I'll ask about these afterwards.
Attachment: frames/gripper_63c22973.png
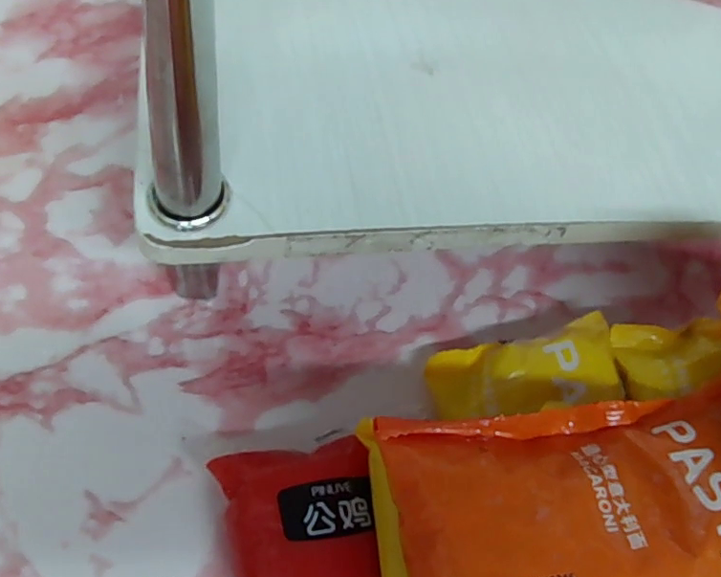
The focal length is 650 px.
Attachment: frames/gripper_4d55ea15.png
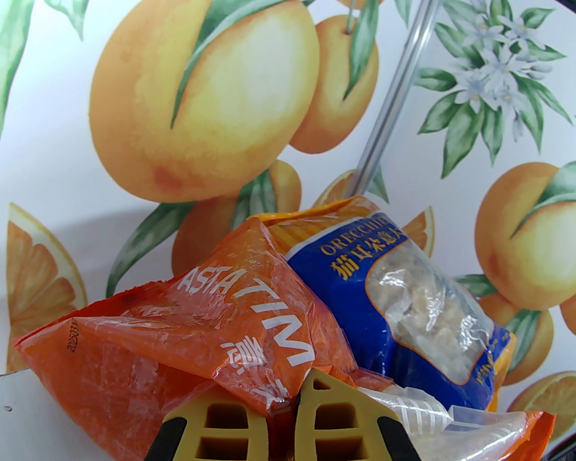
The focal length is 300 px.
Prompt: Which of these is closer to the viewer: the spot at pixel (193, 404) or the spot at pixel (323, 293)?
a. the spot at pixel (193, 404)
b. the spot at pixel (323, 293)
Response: a

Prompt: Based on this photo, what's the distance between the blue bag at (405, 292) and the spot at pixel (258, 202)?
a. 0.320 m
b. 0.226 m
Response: a

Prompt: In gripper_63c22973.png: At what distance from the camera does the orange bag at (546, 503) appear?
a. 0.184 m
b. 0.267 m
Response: a

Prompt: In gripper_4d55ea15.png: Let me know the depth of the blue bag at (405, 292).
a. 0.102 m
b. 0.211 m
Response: b

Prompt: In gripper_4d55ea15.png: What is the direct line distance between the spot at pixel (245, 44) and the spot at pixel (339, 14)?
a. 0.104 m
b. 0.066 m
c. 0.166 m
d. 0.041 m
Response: c

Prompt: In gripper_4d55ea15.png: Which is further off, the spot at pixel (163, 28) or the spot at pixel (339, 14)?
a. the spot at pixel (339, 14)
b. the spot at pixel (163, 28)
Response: a

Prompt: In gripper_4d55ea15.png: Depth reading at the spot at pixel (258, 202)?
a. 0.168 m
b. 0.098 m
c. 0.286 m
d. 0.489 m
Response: d

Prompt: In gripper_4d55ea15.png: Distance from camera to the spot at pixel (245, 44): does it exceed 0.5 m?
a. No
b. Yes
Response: a

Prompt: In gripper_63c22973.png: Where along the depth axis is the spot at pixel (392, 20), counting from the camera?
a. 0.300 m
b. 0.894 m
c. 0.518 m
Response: a

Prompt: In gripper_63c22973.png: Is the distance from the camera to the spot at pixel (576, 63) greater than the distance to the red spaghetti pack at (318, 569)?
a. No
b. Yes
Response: b

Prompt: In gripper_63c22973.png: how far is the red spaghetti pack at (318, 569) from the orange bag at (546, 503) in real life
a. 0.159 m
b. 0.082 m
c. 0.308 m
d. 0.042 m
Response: b

